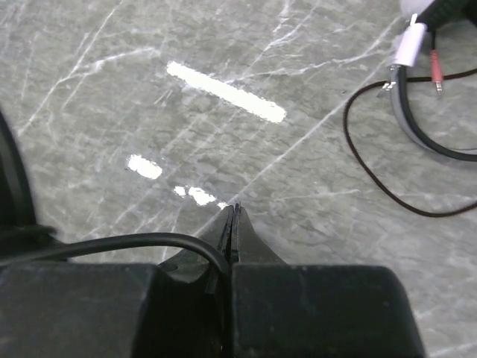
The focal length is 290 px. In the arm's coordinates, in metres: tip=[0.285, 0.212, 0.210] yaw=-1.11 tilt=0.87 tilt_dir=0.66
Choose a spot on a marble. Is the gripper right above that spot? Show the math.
Marble: at (133, 149)
Spot straight below the gripper: (282, 188)
Offset right in the image: about -0.196 m
Offset up in the image: about 0.049 m
Image right, in the arm's axes = (cos(yaw), sin(yaw)) = (cos(-1.11), sin(-1.11)) = (0.445, -0.896)
Image up, in the arm's axes = (-sin(yaw), cos(yaw)) = (0.896, 0.445)
Move = offset right * image right + offset up * image up = -0.196 * (0.445, -0.896) + 0.049 * (0.896, 0.445) = (-0.043, 0.197) m
Goal = tip + move = (0.285, 0.212) + (-0.043, 0.197) = (0.242, 0.409) m
Distance to move = sqrt((-0.043)^2 + 0.197^2) = 0.202 m
Lined up (within 0.02 m)? 0.202 >= 0.02, so no
